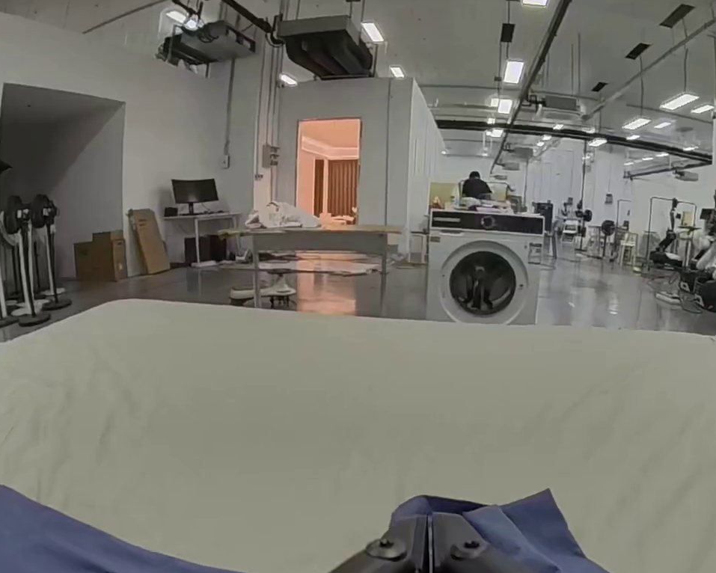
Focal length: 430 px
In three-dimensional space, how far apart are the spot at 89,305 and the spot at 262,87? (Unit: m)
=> 4.525 m
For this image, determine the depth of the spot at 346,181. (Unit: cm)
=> 754.9 cm
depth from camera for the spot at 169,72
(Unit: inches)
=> 221.0 in
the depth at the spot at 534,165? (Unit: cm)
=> 749.1 cm
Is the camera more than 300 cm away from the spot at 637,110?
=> Yes
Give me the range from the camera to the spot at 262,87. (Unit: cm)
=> 662.2 cm
